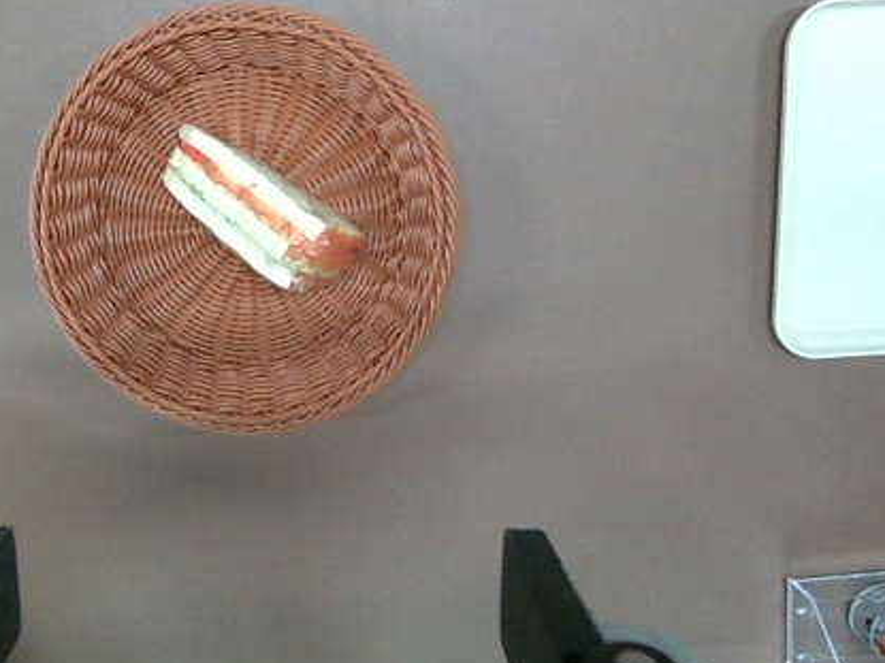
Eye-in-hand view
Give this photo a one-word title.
Lunch
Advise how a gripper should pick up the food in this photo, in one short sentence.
Grip it gently across its narrow width so the filling isn't squashed or pushed out.
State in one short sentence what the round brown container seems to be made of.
It seems to be woven from wicker or a wicker-like material.
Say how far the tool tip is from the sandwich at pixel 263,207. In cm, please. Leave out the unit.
36.0
